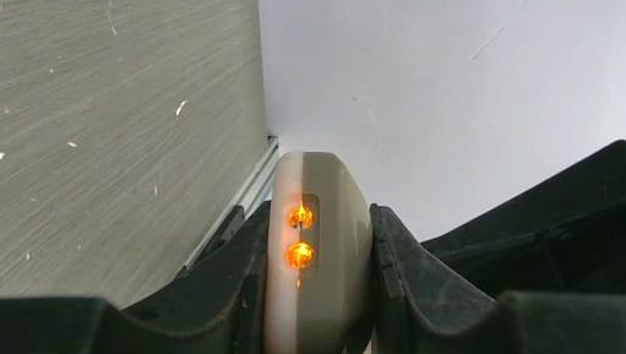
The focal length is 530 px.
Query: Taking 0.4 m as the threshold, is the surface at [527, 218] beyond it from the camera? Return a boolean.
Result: false
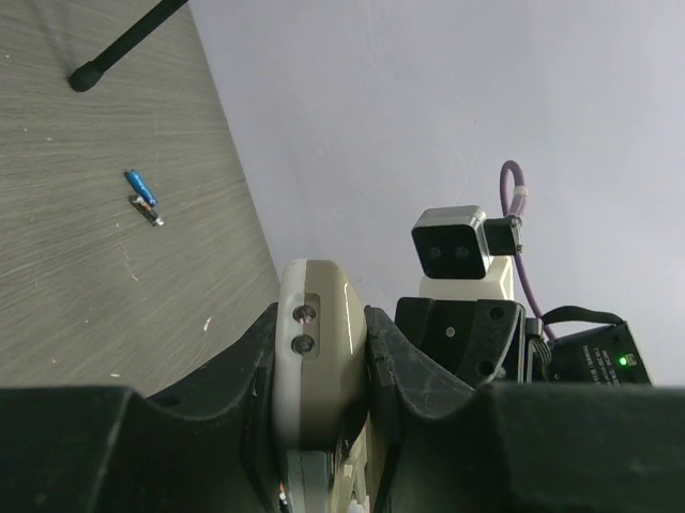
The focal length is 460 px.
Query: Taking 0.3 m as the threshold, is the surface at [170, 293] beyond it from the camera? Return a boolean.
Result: true
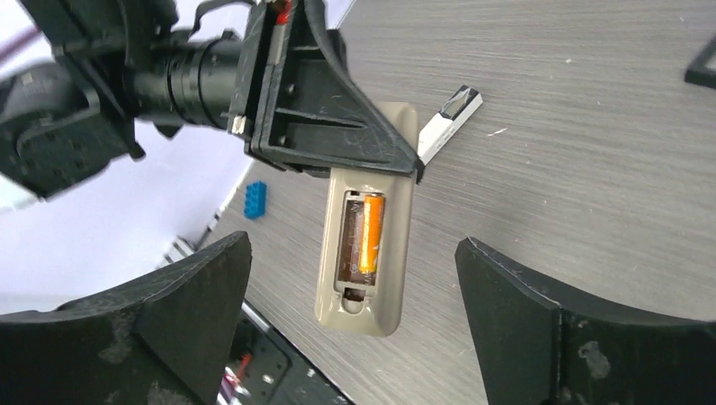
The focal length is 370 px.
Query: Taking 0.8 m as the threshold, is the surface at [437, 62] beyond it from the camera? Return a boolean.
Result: false
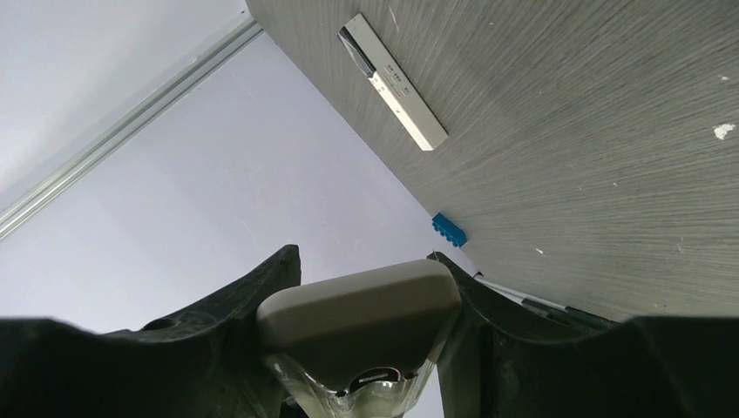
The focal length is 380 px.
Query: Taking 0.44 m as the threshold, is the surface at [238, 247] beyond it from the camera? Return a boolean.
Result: true
